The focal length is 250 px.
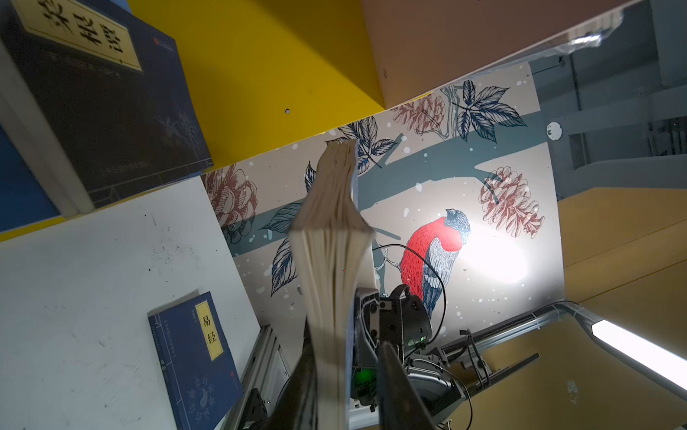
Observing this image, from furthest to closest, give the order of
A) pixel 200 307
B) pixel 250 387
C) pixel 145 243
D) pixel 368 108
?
pixel 250 387
pixel 200 307
pixel 145 243
pixel 368 108

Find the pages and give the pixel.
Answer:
[331,264]

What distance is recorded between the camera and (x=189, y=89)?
295 mm

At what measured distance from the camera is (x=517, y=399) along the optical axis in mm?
930

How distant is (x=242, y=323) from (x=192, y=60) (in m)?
0.514

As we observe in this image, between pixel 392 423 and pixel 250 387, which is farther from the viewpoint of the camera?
pixel 250 387

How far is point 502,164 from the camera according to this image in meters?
0.717

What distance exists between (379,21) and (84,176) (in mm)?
282

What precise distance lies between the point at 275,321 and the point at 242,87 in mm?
644

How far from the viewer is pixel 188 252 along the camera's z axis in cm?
48.6

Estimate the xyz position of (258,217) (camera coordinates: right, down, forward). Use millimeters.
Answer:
(-239, 6, 712)

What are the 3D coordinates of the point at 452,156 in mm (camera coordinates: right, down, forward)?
(310, -156, 708)

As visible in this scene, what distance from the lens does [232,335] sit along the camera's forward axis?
545 mm

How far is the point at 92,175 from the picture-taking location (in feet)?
0.468

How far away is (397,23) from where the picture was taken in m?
0.227

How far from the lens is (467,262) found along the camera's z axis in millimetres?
766

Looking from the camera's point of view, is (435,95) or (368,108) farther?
(435,95)

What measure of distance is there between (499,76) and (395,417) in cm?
85.5
